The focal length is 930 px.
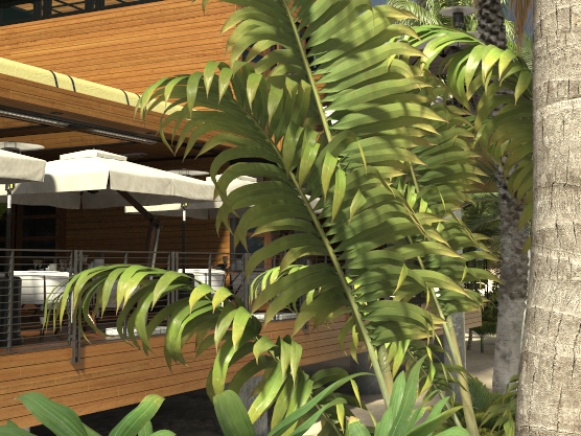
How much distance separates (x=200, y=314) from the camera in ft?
11.7

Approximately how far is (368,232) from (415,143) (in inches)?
19.1

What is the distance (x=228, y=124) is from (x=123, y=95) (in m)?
12.5

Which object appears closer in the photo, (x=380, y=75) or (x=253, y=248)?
(x=380, y=75)

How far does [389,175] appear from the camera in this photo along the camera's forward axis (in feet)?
12.9

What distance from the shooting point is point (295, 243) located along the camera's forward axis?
390cm

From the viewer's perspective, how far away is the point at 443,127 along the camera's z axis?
608 cm

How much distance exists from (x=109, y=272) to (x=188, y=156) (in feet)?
47.5

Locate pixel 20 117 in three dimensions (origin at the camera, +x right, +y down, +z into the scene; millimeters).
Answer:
(-3871, -1448, 13466)

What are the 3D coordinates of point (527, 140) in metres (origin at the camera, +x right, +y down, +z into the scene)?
(1.14, -0.37, 4.39)

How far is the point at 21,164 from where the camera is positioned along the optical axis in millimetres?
9106

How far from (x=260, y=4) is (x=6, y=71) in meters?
10.4

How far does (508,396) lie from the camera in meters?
9.38

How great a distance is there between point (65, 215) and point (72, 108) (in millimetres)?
6777

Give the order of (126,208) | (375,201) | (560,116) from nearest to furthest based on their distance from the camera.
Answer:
(560,116) → (375,201) → (126,208)

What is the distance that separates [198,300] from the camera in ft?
12.0

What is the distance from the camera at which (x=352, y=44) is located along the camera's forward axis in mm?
3732

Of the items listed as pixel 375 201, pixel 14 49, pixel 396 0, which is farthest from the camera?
pixel 396 0

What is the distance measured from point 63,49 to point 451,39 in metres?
17.2

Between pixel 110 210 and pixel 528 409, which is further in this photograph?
pixel 110 210

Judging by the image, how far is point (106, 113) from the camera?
1375 cm

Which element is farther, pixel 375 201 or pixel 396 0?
pixel 396 0

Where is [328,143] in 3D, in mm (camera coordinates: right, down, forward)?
(147, -286, 3557)
